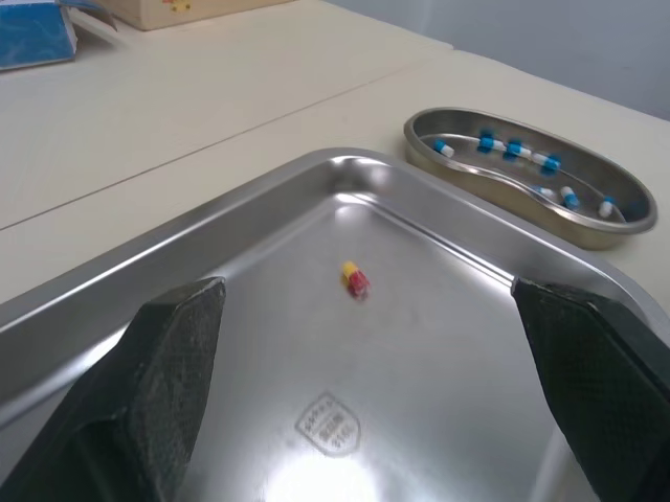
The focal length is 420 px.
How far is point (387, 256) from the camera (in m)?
0.233
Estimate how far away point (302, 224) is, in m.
0.241
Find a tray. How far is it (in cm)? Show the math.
Location: (506, 180)
Edges: (416, 115), (648, 229)
Apparent size = sqrt((648 - 416)^2 + (229 - 115)^2) = 258 px
True size: about 17.2 cm
Depth = focal length * true size / apparent size = 420 * 17.2 / 258 = 28.0 cm
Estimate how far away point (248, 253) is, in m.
0.215
